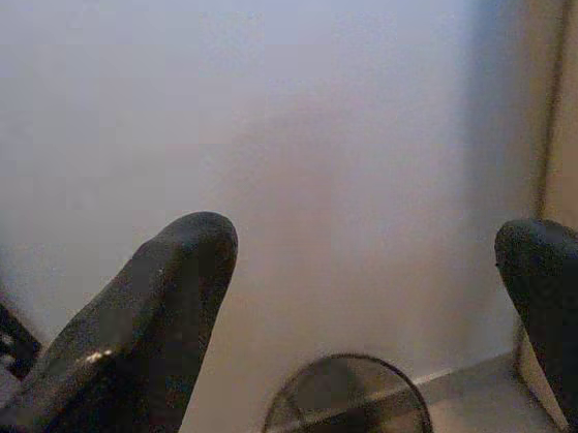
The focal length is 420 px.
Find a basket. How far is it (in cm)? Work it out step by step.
Location: (346, 405)
Opposite edges: (274, 397), (422, 397)
Size in the image = 422 - 274 = 148 px
True size ≈ 26.6 cm
Distance = focal length * true size / size in the image = 420 * 26.6 / 148 = 75.5 cm
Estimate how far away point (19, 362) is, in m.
0.46
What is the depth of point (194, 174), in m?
0.45
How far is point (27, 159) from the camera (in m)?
0.40
